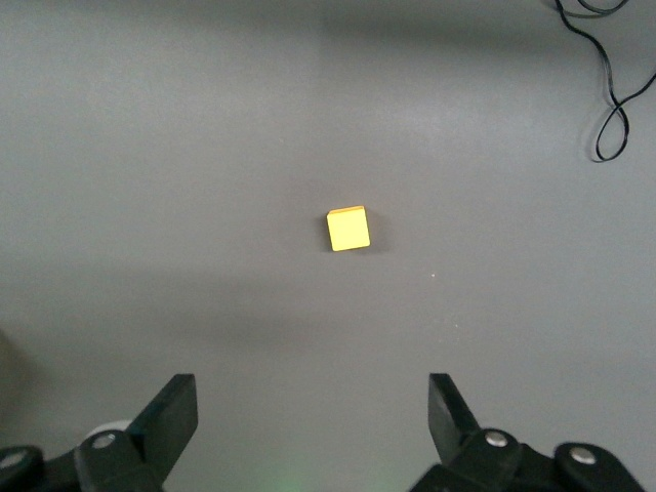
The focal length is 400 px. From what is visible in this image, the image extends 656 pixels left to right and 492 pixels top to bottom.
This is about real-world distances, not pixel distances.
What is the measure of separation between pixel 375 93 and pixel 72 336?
59.8 centimetres

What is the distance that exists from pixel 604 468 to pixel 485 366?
558 mm

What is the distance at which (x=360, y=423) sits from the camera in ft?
2.076

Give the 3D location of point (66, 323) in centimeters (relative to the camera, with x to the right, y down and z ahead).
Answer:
(-42.1, 12.1, 62.5)

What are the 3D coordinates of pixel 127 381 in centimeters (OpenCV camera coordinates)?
(-32.9, 21.8, 63.8)

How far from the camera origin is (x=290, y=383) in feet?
2.052

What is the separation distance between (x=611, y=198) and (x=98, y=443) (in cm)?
64.7

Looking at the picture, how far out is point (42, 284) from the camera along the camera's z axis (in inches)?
24.21

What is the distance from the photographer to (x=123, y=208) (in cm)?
58.6

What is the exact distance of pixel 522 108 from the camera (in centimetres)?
53.4

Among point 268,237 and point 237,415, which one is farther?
point 237,415

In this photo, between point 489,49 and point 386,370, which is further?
point 386,370

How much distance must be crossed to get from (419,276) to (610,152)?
0.309 meters

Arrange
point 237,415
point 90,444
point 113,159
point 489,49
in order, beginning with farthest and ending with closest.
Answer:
point 237,415, point 113,159, point 489,49, point 90,444

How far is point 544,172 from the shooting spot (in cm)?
54.8

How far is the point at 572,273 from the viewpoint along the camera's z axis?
0.571 metres

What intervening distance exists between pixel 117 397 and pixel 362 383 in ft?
1.316

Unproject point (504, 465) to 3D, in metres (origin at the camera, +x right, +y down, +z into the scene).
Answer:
(0.042, 0.052, 0.094)

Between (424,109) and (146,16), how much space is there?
40.0cm

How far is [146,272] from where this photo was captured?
0.602 meters

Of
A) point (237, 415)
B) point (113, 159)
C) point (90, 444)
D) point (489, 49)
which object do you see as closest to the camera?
point (90, 444)

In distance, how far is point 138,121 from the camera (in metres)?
0.562
